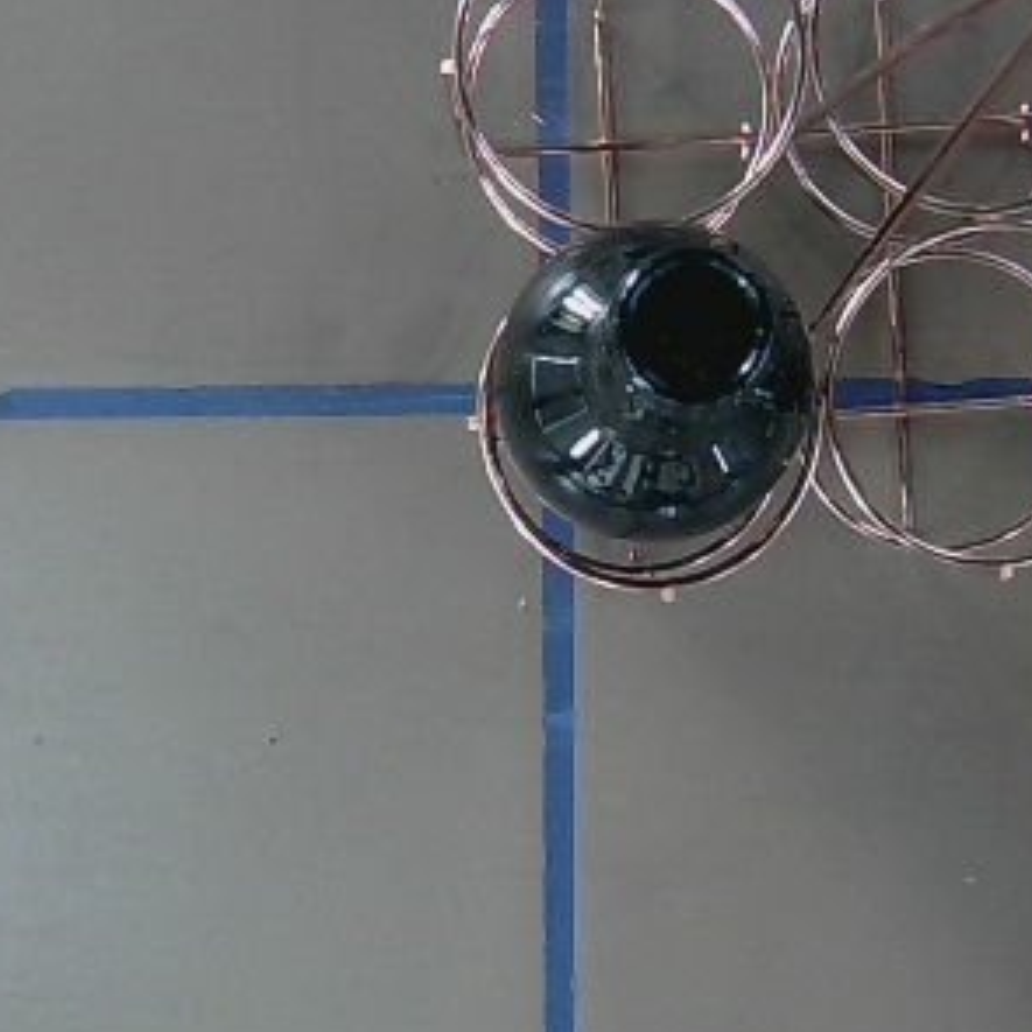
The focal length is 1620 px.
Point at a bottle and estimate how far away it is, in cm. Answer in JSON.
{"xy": [652, 369], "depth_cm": 26.1}
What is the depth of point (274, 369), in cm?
51.4
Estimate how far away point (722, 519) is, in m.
0.360
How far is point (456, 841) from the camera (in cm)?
52.9
